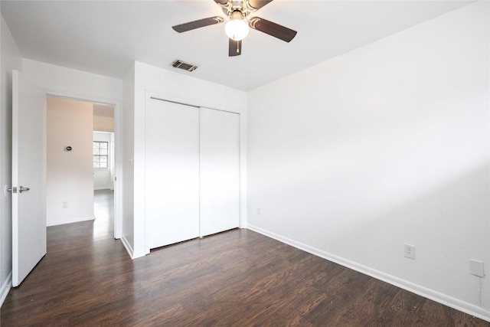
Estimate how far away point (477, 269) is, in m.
1.669
